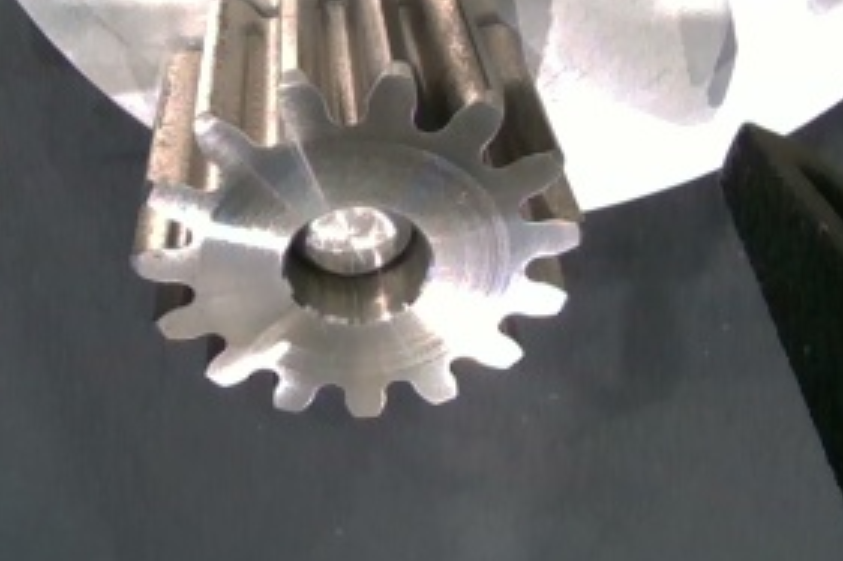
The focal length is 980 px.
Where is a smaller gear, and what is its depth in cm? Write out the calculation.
Pixel: (355, 220)
Edge pixels: (150, 154), (574, 221)
Size in pixels = √((574 - 150)² + (221 - 154)²) = 429 px
True size ≈ 4.7 cm
Depth = focal length · true size / size in pixels = 980 · 4.7 / 429 = 10.7 cm
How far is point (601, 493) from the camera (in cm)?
19.6
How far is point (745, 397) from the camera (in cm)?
18.0
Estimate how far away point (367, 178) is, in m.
0.103
